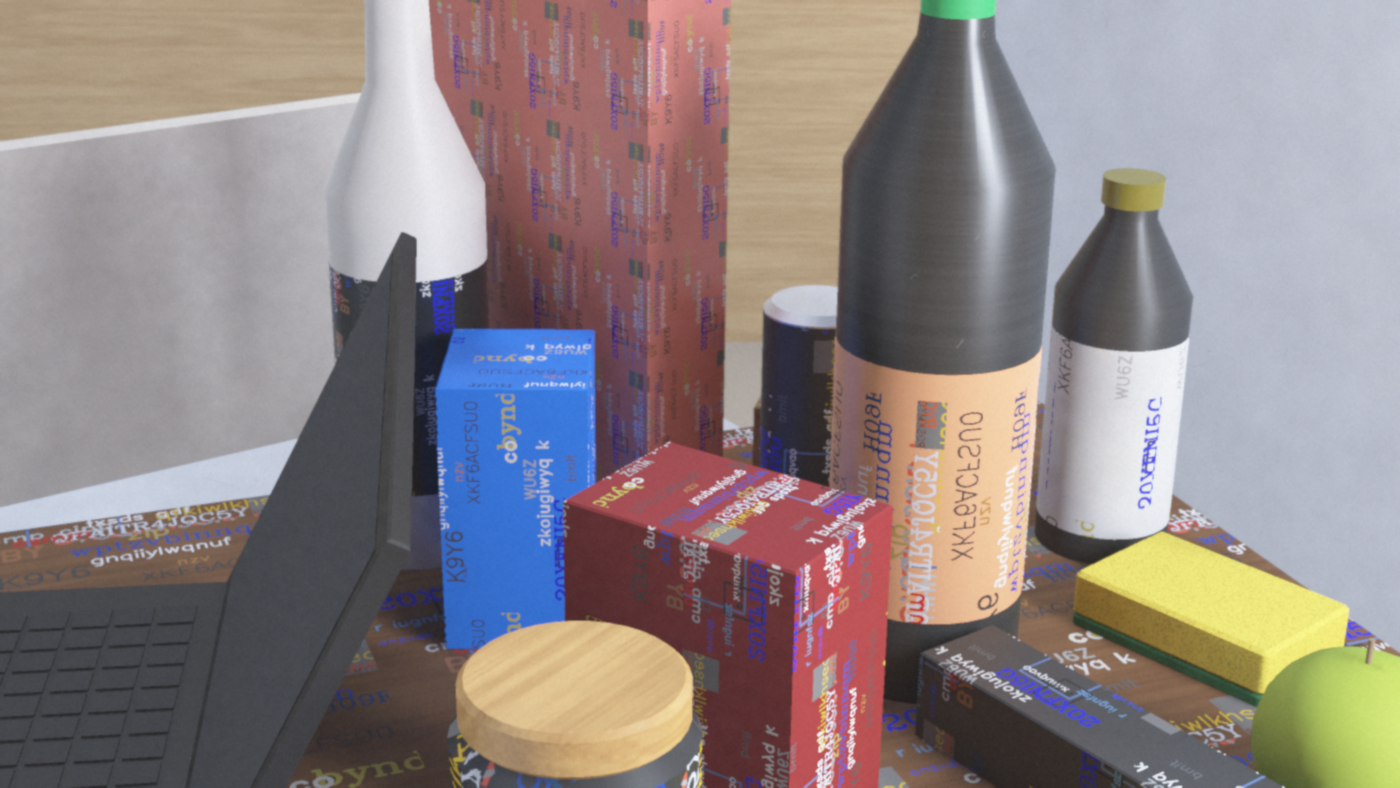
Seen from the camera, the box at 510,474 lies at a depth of 34.6 inches.
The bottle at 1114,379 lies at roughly 37.8 inches from the camera.
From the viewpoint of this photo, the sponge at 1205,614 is 35.1 inches away.
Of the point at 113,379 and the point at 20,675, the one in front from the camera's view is the point at 20,675.
